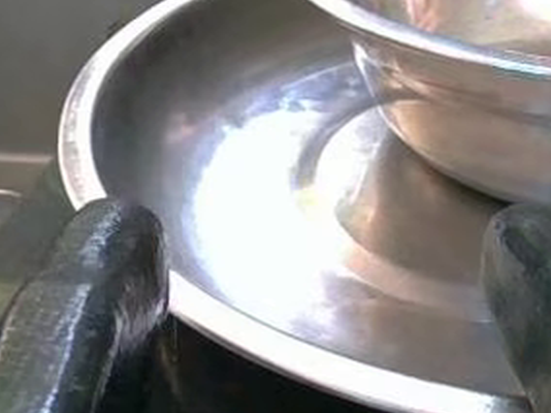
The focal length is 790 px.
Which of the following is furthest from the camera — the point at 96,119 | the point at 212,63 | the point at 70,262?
the point at 212,63

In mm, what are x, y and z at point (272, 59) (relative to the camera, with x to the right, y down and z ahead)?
(-2, -43, 225)

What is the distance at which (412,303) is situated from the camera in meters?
0.158

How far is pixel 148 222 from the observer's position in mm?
93

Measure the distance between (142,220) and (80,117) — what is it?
0.078 metres

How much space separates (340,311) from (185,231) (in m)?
0.041

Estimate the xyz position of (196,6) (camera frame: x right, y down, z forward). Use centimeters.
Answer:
(-2.2, -5.5, 21.2)

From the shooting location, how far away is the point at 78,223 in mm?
87

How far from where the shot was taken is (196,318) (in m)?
0.114

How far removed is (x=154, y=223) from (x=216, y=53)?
0.433 ft

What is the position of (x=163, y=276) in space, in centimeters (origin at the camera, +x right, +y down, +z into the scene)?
(-1.4, 0.9, 9.4)

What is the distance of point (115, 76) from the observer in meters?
0.184

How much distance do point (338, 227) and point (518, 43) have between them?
8.1cm

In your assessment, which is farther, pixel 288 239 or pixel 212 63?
pixel 212 63

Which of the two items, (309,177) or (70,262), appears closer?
(70,262)

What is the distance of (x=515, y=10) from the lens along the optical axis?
0.714ft

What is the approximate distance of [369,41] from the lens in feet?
0.488

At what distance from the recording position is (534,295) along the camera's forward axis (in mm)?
87

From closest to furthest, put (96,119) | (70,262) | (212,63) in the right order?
1. (70,262)
2. (96,119)
3. (212,63)

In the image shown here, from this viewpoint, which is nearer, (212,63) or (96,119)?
(96,119)

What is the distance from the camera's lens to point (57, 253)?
79mm

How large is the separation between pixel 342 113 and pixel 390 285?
0.217ft

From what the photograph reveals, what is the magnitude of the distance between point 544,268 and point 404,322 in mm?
71
